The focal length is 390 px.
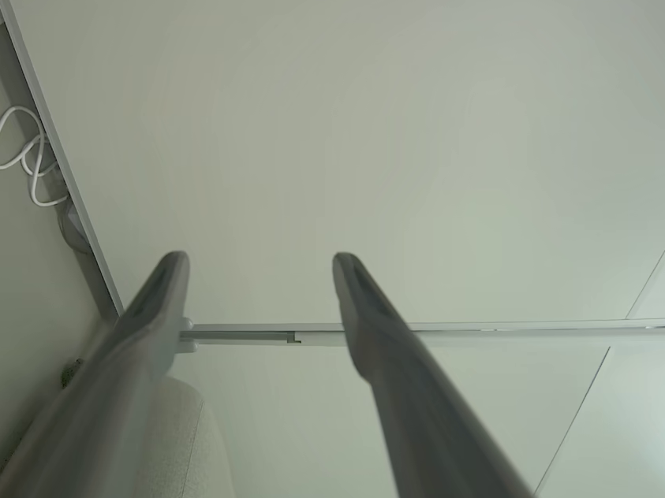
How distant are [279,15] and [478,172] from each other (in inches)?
17.41

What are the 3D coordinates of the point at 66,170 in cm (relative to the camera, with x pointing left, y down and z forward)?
(51.3, -15.2, 67.1)

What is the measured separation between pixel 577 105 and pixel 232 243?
2.190 ft

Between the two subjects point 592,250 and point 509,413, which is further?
point 509,413

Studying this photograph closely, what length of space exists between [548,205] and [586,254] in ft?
0.531

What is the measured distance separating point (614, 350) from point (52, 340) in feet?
4.165

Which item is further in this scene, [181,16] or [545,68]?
[545,68]

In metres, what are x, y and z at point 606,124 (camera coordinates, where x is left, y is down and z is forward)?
(-0.465, -0.213, 0.708)

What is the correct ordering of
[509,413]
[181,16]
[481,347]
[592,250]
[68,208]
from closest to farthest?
1. [181,16]
2. [68,208]
3. [592,250]
4. [481,347]
5. [509,413]

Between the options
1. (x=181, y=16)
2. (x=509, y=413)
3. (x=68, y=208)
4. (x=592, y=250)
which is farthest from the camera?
(x=509, y=413)

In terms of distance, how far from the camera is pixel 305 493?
1407 mm

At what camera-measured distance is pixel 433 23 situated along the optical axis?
1.949 feet

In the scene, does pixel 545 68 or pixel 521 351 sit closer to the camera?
pixel 545 68

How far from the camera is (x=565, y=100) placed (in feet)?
2.229

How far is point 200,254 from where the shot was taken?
2.640 feet

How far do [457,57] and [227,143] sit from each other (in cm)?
40.2

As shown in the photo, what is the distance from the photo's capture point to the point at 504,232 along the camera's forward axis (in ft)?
2.694

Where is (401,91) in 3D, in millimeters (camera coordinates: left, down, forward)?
(-113, -260, 648)

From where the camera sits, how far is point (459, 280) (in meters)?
0.888

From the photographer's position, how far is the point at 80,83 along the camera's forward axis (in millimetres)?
588

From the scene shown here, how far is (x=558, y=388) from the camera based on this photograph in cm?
107.8

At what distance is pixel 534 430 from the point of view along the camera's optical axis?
1.184 metres

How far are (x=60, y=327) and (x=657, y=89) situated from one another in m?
1.197
